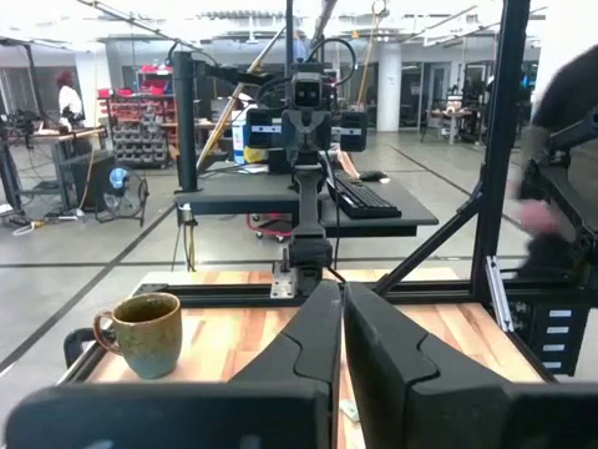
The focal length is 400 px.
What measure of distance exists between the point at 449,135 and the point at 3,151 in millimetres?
4680

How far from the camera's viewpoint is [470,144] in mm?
4916

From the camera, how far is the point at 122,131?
14.994ft

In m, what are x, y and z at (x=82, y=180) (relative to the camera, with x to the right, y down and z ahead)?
(-2.018, -0.413, 3.783)

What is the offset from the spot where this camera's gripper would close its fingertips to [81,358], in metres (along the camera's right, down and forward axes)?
(-0.375, 0.204, 0.564)

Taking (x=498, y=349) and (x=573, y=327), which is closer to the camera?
(x=498, y=349)

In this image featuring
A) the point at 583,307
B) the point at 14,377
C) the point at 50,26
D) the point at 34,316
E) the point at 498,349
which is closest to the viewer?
the point at 498,349

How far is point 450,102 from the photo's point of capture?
15.180 feet

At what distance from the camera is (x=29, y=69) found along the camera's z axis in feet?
13.740

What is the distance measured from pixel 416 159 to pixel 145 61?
10.562 feet

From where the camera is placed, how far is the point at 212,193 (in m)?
1.236

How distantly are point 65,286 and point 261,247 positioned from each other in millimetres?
1347

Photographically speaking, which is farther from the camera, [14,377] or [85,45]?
[85,45]

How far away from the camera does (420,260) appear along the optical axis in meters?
0.837

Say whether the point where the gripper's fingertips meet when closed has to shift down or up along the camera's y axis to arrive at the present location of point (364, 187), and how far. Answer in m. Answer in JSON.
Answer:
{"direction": "up", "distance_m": 0.150}

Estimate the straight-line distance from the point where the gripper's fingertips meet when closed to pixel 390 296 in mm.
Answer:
787

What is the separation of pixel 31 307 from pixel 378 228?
220.4 centimetres

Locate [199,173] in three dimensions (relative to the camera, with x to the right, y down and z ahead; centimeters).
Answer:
(-34.1, -17.4, 139.9)

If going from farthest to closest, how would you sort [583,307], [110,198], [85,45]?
[85,45], [110,198], [583,307]

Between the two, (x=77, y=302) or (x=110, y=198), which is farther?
(x=110, y=198)

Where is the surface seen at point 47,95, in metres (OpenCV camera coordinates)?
(-2.737, -1.407, 4.416)

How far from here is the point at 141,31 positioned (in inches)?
172.14

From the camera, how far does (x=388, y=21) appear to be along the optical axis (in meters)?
4.302

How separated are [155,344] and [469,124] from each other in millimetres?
4843

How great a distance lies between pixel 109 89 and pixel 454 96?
394.2 centimetres

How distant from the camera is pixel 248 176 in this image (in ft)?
4.586

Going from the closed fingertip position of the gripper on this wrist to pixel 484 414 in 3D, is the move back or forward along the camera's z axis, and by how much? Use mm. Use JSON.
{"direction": "back", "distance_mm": 71}
